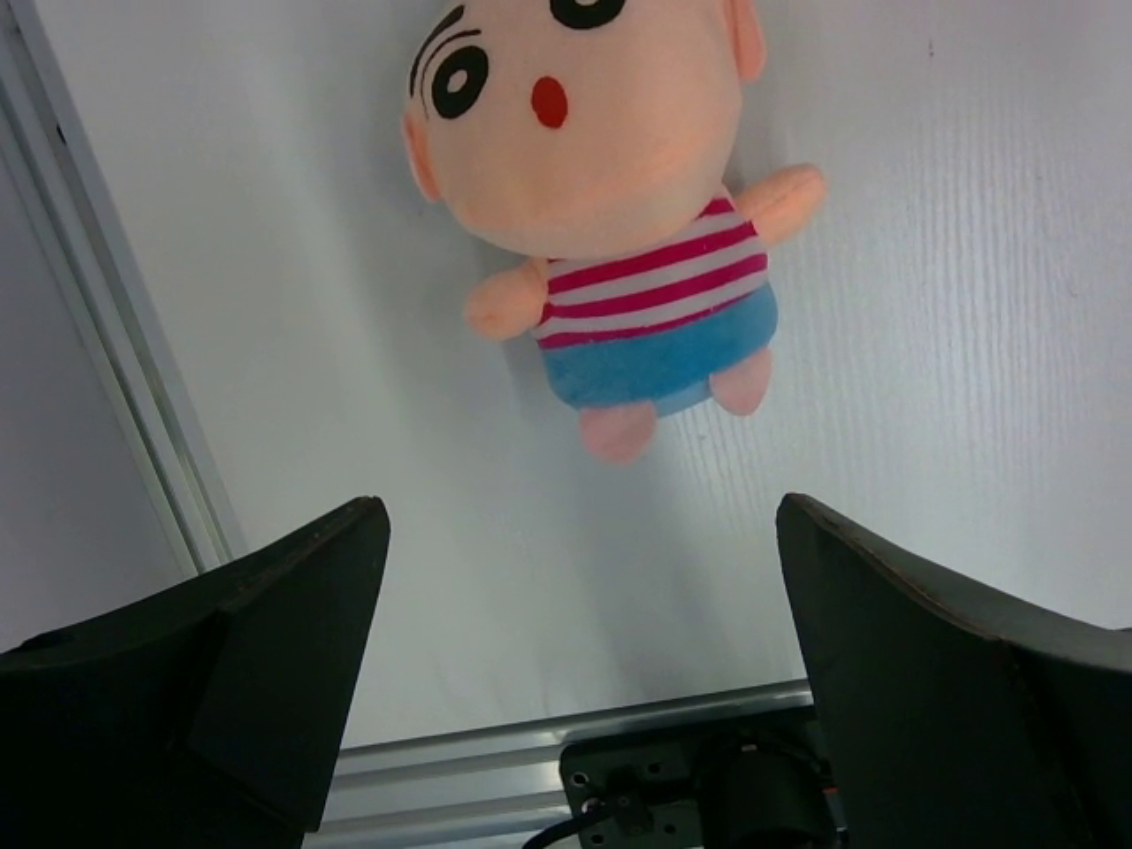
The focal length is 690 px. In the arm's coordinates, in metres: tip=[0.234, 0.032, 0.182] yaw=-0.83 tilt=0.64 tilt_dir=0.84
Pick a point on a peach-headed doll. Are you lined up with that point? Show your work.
Peach-headed doll: pixel (572, 124)
Where the gripper would land if lowered straight down: (605, 411)
Error right in the picture ~ -0.008 m
Error up in the picture ~ 0.092 m
Picture right, in the arm's axes = (cos(yaw), sin(yaw)) = (cos(-0.83), sin(-0.83)) = (0.675, -0.738)
Picture up, in the arm's axes = (-sin(yaw), cos(yaw)) = (0.738, 0.675)
Move = error right * picture right + error up * picture up = -0.008 * (0.675, -0.738) + 0.092 * (0.738, 0.675) = (0.062, 0.068) m
Target = tip + move = (0.234, 0.032) + (0.062, 0.068) = (0.296, 0.100) m
Distance to move = sqrt(0.062**2 + 0.068**2) = 0.092 m
Lined up (within 0.02 m)? 0.092 >= 0.02, so no
